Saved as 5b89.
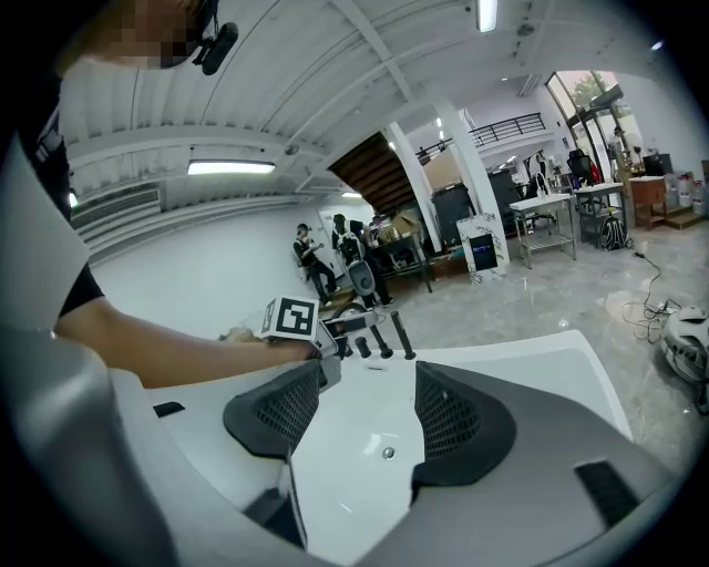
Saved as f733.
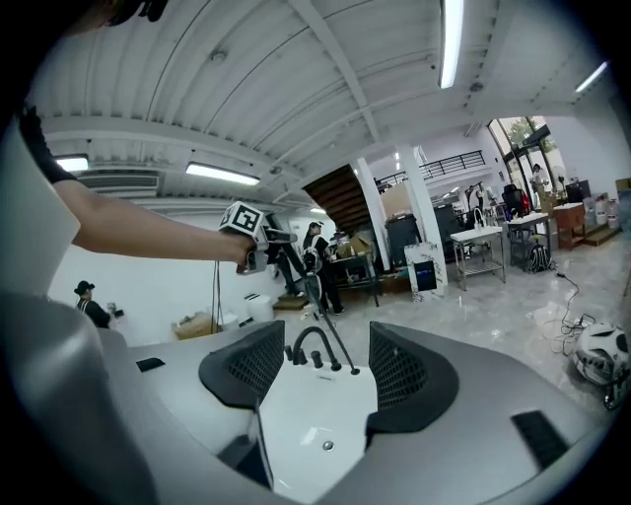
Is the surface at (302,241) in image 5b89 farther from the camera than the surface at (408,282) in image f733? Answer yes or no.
yes
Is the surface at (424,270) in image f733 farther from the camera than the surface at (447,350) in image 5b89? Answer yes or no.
yes
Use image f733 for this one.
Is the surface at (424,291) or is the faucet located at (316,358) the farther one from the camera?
the surface at (424,291)
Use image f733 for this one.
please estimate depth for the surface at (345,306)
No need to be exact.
2.7 meters
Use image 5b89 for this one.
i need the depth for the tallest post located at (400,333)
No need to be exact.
0.6 meters
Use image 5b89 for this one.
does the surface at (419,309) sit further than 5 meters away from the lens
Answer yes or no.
no
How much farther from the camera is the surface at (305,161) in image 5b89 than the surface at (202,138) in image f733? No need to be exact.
1.4 meters
